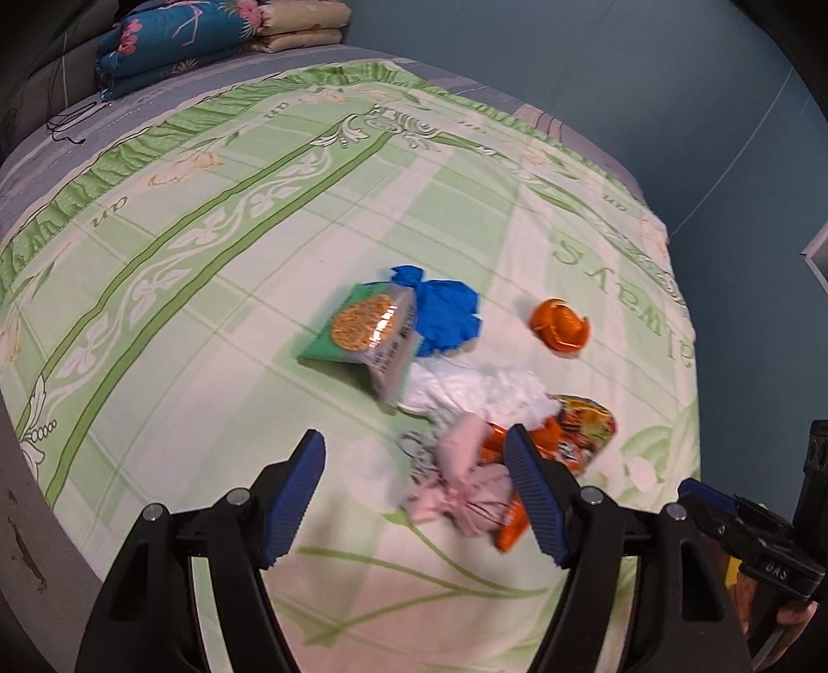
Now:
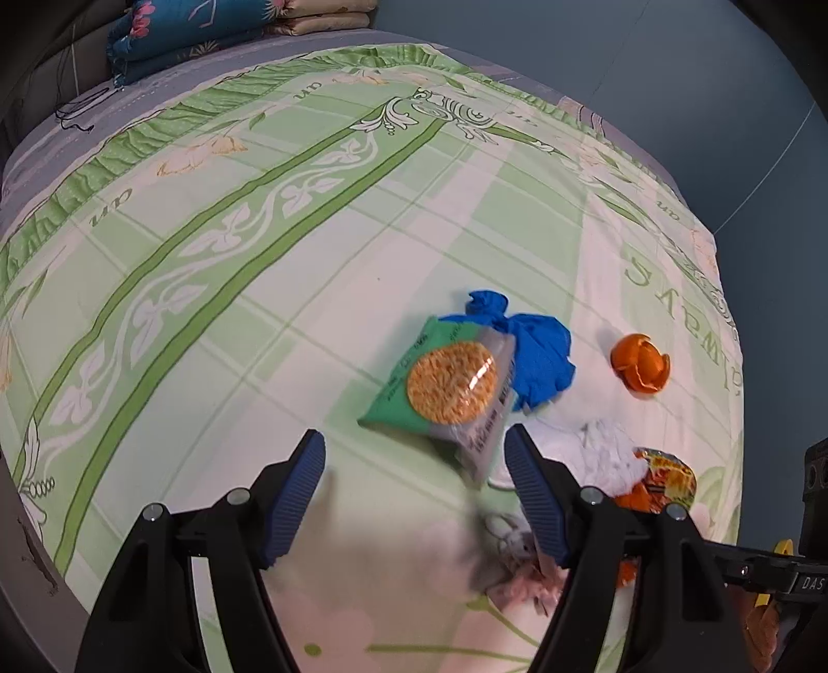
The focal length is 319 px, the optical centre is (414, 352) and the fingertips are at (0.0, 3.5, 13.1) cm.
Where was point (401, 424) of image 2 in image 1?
[326, 356]
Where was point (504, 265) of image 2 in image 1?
[430, 249]
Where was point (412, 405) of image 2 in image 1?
[334, 340]
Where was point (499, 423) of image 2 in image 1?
[403, 354]
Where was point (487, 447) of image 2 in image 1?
[393, 372]
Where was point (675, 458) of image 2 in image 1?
[590, 401]
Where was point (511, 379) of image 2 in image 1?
[412, 322]
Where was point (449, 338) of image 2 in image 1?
[366, 295]
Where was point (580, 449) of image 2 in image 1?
[481, 382]
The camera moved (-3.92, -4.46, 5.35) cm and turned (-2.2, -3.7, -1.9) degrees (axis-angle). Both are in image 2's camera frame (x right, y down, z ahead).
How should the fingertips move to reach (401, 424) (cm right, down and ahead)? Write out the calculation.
Match in image 1: (326, 356)
Lens distortion: small
With the camera's turn undone = (326, 356) rotated by (2.2, 3.7, 1.9) degrees = (348, 341)
Disparity in y = 341 - 424 = -83 px
Pixels from centre = 341 - 352 = -11 px
Depth = (focal length × move down - pixels from centre × move ahead) / disparity = (319 × (-4.46) - (-11) × 5.35) / (-83) = (-1422.74 - (-58.85)) / (-83) = -1363.89 / (-83) = 16.4 cm
Right of the camera = (x - centre x) × depth / focal length = (401 - 414) × 16.4 / 319 = -0.7 cm
Down from the camera = (y - centre y) × depth / focal length = (424 - 352) × 16.4 / 319 = 3.7 cm
From the fingertips = (right, down, depth) - fingertips = (-0.7, 3.7, 16.4) - (0.0, 3.5, 13.1) = (-0.7, 0.2, 3.3) cm
Between the fingers? no
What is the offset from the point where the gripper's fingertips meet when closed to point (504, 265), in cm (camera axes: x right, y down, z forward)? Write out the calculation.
Match in image 1: (430, 249)
Lens distortion: too large to triangulate
Estimated depth ≈ 27.0 cm
Right of the camera ≈ 8.1 cm
Down from the camera ≈ -7.7 cm
From the fingertips = (right, down, depth) - fingertips = (8.1, -7.7, 27.0) - (0.0, 3.5, 13.1) = (8.1, -11.2, 13.9) cm
Between the fingers? no
